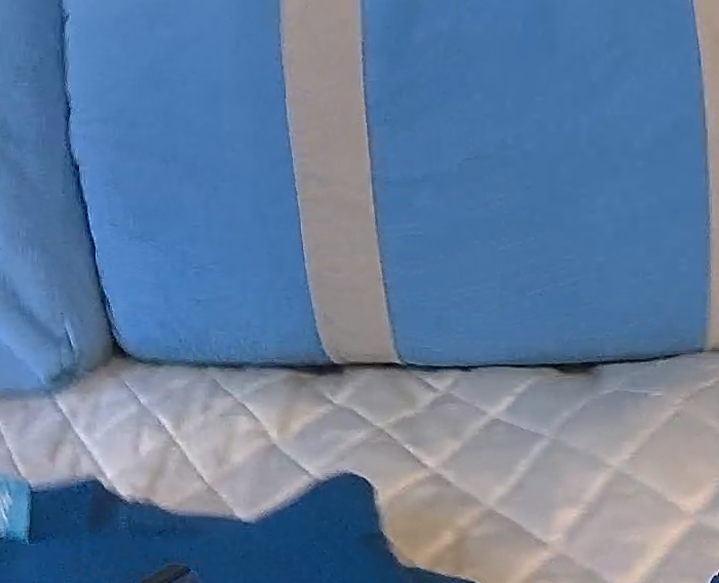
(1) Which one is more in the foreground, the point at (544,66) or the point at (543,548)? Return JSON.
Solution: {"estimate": "point at (543,548)"}
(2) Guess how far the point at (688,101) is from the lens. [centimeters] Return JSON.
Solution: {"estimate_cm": 35.2}
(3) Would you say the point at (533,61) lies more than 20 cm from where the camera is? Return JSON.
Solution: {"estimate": true}
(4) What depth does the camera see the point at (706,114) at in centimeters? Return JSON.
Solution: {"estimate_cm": 35.2}
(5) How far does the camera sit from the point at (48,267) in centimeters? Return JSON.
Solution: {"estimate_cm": 48.6}
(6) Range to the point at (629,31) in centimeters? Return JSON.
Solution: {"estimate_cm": 35.3}
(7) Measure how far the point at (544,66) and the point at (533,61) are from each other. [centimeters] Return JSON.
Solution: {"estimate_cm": 0.6}
